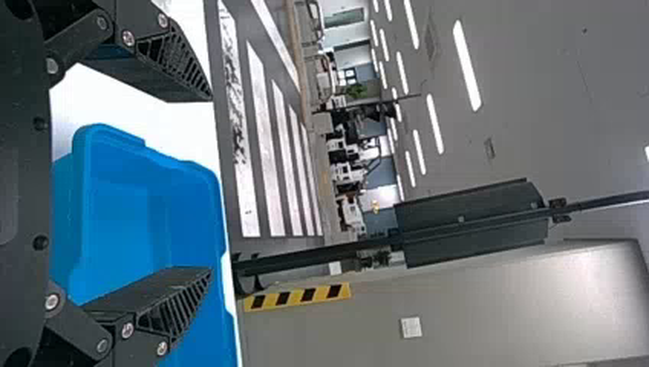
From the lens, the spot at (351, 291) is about 236 cm away.
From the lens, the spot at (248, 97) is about 350 cm away.
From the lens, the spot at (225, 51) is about 306 cm away.
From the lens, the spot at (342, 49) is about 824 cm away.
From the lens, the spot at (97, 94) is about 39 cm away.
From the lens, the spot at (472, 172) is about 521 cm away.
